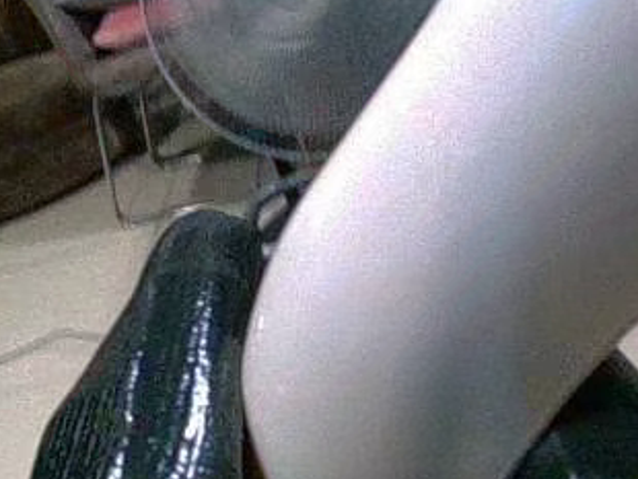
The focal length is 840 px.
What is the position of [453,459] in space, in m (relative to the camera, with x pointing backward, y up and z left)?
(-0.062, -0.016, -0.010)

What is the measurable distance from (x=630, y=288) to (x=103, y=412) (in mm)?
38

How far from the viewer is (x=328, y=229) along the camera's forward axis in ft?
0.205

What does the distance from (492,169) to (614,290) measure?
0.012m

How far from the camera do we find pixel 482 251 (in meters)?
0.058

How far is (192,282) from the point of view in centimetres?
6.8

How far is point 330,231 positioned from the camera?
6.2cm

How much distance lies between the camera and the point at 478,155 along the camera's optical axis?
5.7 cm

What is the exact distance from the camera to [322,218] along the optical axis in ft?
0.208

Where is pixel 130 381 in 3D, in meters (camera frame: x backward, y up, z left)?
(-0.059, -0.010, 0.013)

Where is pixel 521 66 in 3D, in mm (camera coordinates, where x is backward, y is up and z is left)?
(-57, 12, -14)

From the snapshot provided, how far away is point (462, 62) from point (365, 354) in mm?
22

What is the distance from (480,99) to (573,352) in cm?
1.9

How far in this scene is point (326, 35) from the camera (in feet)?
2.856

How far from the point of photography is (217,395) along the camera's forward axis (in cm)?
5.9

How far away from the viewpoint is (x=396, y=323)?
0.195ft
